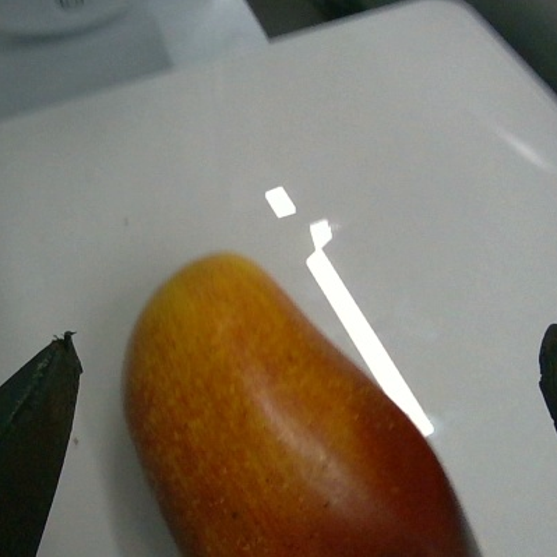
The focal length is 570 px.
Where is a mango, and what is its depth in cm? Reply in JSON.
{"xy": [275, 452], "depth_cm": 11.8}
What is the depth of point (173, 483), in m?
0.125
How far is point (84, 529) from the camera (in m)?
0.143
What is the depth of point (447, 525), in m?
0.121
